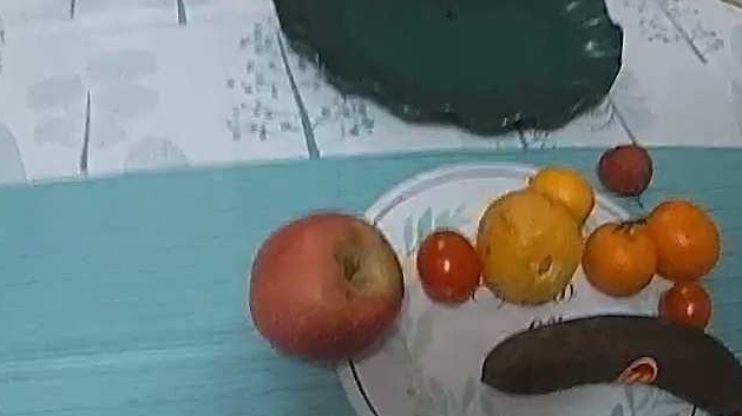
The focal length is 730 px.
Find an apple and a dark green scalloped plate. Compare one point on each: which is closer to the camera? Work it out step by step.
Apple: pixel (323, 279), depth ≈ 29.2 cm
Dark green scalloped plate: pixel (441, 19), depth ≈ 47.0 cm
Comparison: 29.2 < 47.0
Closer: apple
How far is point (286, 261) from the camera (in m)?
0.297
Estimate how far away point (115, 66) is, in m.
0.435
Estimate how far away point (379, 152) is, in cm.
40.6
